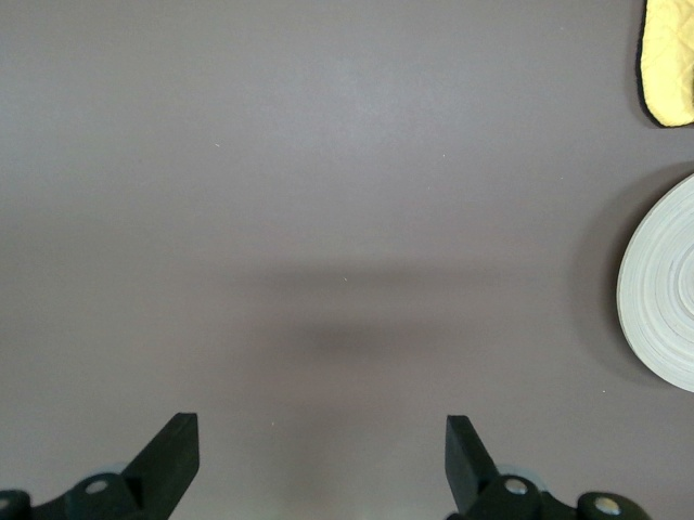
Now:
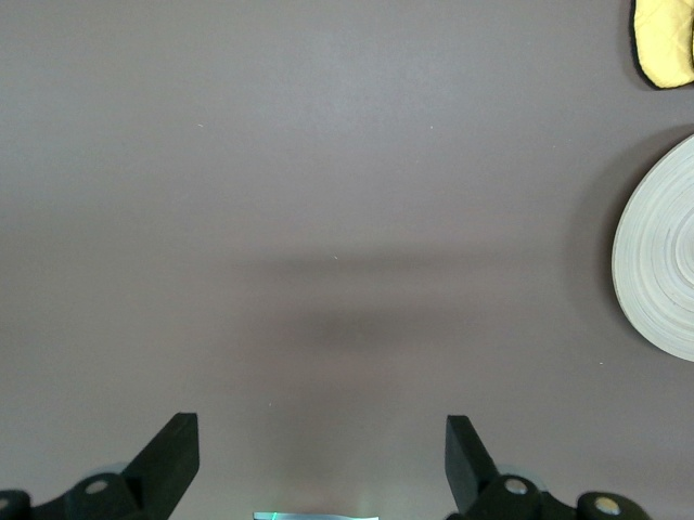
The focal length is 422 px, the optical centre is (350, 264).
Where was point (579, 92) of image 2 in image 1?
[587, 127]
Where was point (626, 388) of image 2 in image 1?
[628, 417]
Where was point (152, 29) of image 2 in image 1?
[176, 52]
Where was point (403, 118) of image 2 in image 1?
[417, 146]
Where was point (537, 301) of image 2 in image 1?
[542, 328]
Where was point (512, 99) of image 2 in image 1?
[522, 131]
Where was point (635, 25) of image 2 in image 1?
[642, 66]
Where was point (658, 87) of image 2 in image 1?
[663, 125]
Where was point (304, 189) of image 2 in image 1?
[316, 210]
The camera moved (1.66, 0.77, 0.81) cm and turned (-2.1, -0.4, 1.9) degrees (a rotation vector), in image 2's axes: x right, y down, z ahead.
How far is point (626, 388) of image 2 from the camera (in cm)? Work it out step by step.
In image 1: (628, 417)
Lens distortion: small
With the camera's turn undone = (628, 417) rotated by (2.1, 0.4, -1.9) degrees = (633, 391)
Parallax in x = 633 − 626 = 7 px, too small to triangulate
Estimated depth ≈ 57.2 cm
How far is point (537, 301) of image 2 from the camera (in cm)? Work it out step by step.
In image 1: (542, 328)
Lens distortion: small
With the camera's turn undone = (542, 328) rotated by (2.1, 0.4, -1.9) degrees = (546, 306)
Parallax in x = 546 − 537 = 9 px, too small to triangulate
Estimated depth ≈ 54.7 cm
